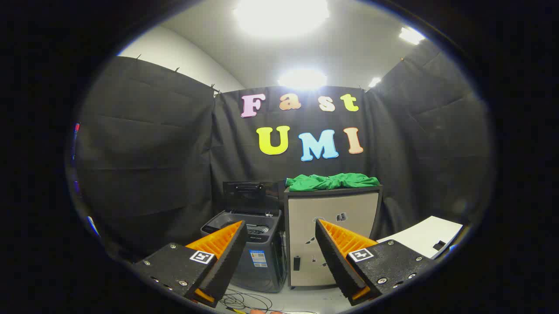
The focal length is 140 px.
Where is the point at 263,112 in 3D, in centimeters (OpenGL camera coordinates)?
(-21.1, 61.3, -141.5)

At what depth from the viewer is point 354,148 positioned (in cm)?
130.4

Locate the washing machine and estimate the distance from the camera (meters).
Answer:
(255, 244), 0.502 meters

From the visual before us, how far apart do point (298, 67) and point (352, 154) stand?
1.671 m

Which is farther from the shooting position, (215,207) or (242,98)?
(242,98)

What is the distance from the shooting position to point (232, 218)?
2.558 feet

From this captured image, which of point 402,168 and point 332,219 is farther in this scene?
point 402,168

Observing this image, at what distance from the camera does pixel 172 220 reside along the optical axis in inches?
27.82

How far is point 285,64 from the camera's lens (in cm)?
160.8

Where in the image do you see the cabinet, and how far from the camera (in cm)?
[304,226], 51.5 cm

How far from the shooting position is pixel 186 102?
879 mm

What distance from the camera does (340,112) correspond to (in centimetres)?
138.7

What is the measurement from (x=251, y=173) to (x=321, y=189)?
939mm

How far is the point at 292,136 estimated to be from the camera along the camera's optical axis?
1.392 meters

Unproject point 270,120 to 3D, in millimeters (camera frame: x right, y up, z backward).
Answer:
(-125, 501, -1415)

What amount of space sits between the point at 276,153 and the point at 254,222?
2.609 ft

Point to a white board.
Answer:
[426,237]

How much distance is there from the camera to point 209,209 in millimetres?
1080

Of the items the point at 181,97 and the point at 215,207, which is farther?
the point at 215,207

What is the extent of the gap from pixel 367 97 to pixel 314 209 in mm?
1713
